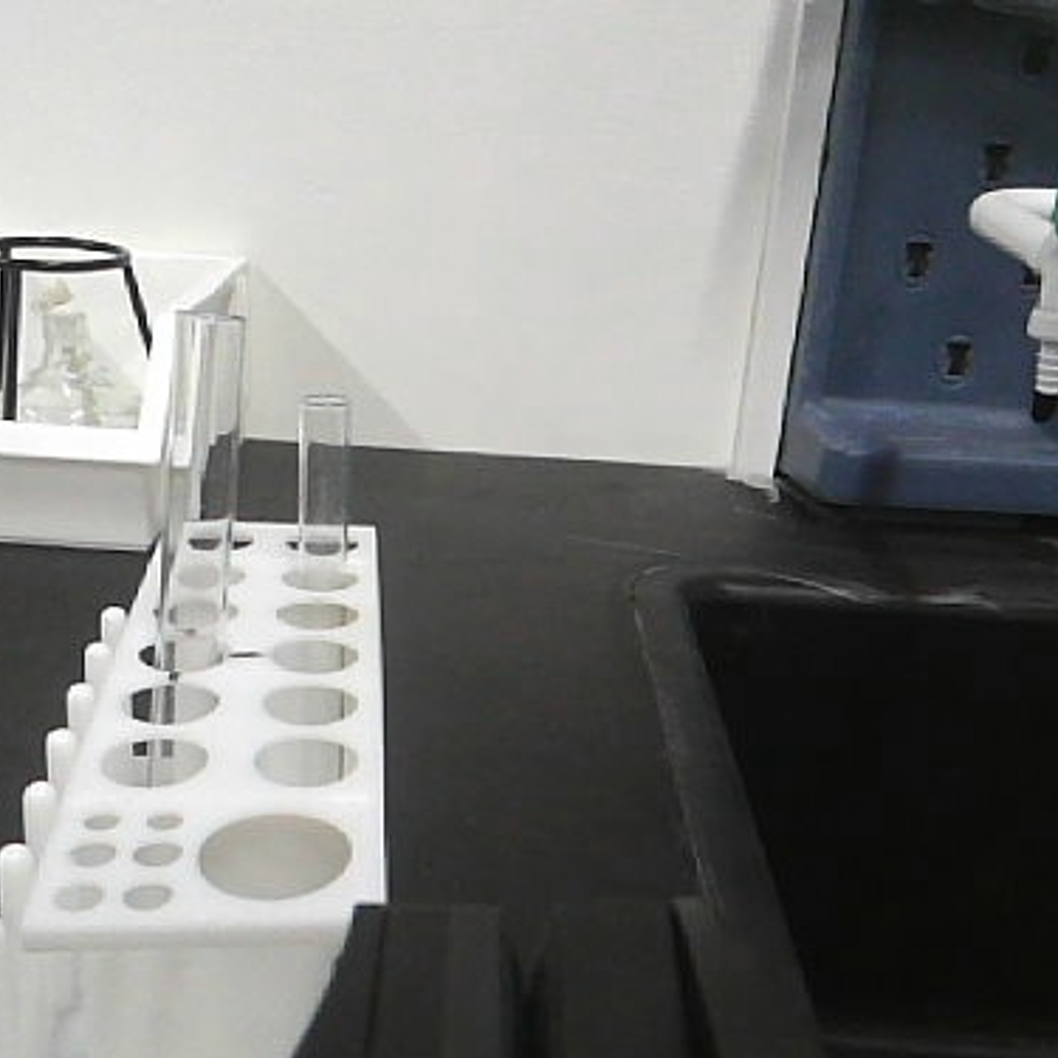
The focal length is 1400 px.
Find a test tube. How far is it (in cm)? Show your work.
Location: (325, 421)
Endpoints: (323, 396), (323, 576)
Apparent size = 576 - 396 = 180 px
Real size ≈ 5.6 cm
Distance from the camera = focal length · real size / apparent size = 1400 · 5.6 / 180 = 43.6 cm
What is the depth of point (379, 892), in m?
0.282
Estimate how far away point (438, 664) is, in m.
0.610
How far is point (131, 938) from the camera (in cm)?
26.6
